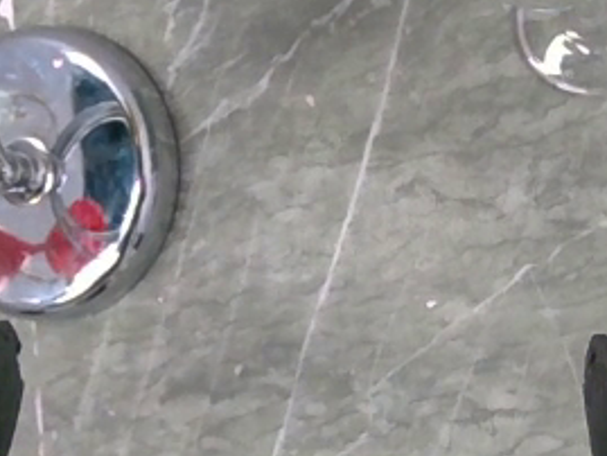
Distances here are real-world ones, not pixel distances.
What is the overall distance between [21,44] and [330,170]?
17.0 cm

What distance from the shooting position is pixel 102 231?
47.1 cm

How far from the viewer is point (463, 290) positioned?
0.427 meters

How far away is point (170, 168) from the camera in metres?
0.473

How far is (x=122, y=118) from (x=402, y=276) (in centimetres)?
15.2

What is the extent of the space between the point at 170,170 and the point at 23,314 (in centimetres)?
10.7

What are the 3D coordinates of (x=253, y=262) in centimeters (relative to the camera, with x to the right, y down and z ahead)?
(-2.3, 1.6, 46.3)

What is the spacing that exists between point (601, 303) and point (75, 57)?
10.62 inches

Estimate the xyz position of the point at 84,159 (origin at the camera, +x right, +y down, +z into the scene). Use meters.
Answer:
(-0.105, -0.033, 0.473)

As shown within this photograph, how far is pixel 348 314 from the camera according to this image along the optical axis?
0.446 metres

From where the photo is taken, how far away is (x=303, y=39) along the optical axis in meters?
0.453

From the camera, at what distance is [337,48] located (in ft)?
1.466

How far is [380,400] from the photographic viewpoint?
0.441m

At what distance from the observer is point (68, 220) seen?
0.477 m

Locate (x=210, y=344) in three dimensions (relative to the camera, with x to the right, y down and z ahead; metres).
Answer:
(-0.044, 0.056, 0.472)

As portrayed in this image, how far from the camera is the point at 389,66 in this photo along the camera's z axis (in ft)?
1.438

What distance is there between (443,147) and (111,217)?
0.161 m
